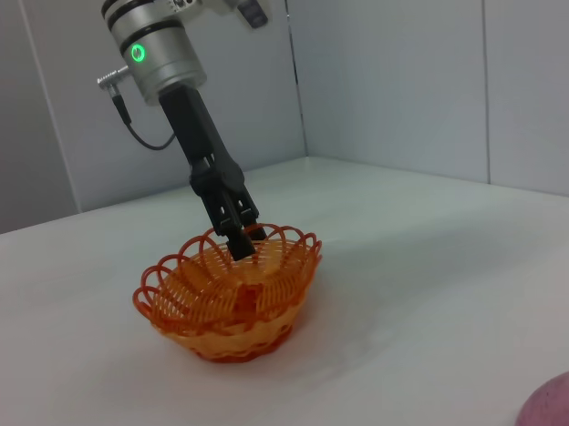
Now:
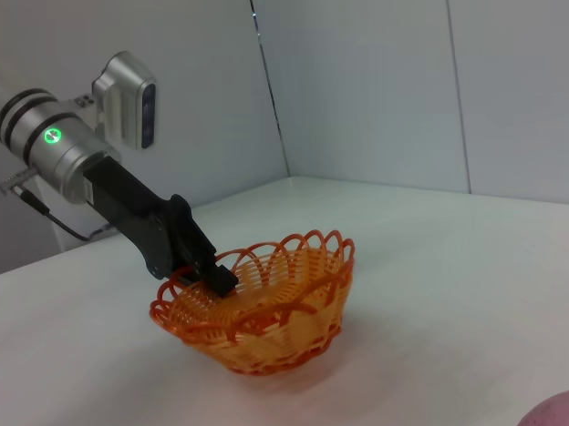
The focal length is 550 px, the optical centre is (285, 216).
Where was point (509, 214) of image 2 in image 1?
[526, 205]
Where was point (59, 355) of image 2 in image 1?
[76, 307]
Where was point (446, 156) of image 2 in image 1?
[467, 144]
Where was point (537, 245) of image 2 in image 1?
[553, 236]
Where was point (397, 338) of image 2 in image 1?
[409, 314]
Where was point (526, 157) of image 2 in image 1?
[549, 150]
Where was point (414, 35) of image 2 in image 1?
[446, 20]
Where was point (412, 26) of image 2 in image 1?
[445, 11]
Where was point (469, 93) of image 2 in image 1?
[496, 82]
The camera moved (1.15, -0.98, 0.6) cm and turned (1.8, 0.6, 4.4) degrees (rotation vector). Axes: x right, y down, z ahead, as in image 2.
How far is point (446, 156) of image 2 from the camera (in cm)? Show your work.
In image 1: (467, 144)
Lens distortion: small
With the camera's turn undone = (467, 144) rotated by (-1.8, -0.6, -4.4) degrees = (455, 148)
Parallax in x = 455 - 446 = 9 px, too small to triangulate
Estimated depth ≈ 65.7 cm
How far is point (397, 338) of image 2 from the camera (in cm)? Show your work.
In image 1: (409, 314)
Lens distortion: small
With the camera's turn undone = (409, 314) rotated by (-1.8, -0.6, -4.4) degrees = (412, 322)
Parallax in y = 322 - 338 = -16 px
Pixels from centre = 322 - 216 = 106 px
Depth = (focal length × move down - pixels from centre × move ahead) / parallax = (550 × (-0.98) - 106 × 0.6) / (-16) = (-539 - 63.6) / (-16) = -602.6 / (-16) = 37.7 cm
